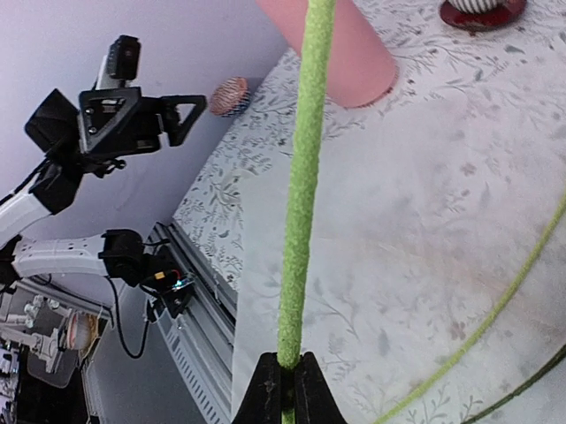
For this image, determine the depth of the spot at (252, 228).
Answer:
46.6 cm from the camera.
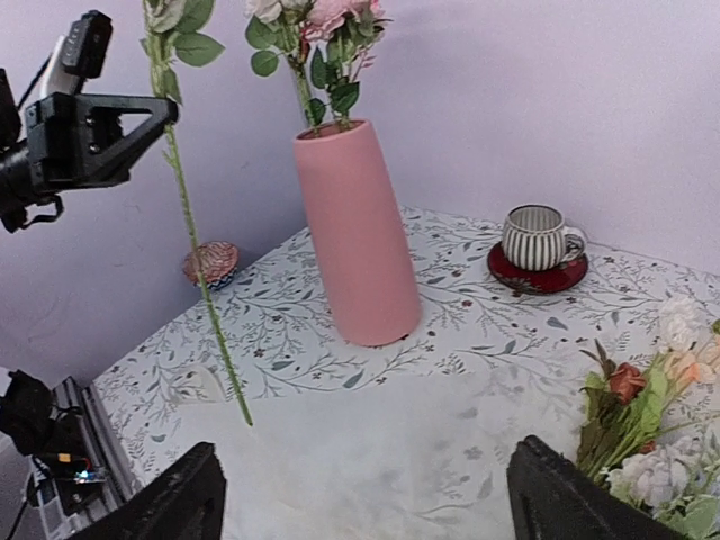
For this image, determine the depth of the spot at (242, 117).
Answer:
73.1 cm from the camera.
